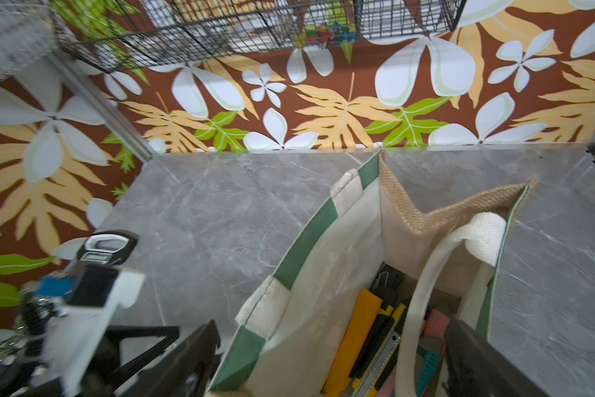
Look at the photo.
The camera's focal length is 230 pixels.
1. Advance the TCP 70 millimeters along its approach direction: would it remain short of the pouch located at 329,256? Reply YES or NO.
YES.
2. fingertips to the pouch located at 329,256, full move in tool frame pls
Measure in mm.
2 millimeters to the right, 74 millimeters down, 144 millimeters forward.
